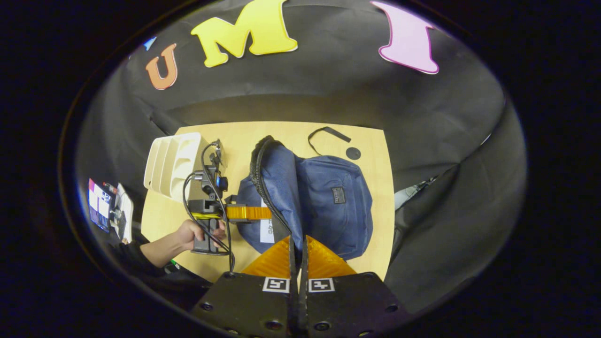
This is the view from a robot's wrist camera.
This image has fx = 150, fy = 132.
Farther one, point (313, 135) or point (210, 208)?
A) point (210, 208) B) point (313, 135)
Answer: B) point (313, 135)
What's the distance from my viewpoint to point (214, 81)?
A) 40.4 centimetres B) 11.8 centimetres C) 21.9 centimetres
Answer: A) 40.4 centimetres
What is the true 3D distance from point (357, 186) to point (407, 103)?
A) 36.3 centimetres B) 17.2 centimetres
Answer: A) 36.3 centimetres
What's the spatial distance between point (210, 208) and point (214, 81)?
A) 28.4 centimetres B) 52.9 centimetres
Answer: B) 52.9 centimetres
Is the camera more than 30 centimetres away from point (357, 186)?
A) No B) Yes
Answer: B) Yes
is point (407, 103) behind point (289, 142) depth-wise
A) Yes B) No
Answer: B) No
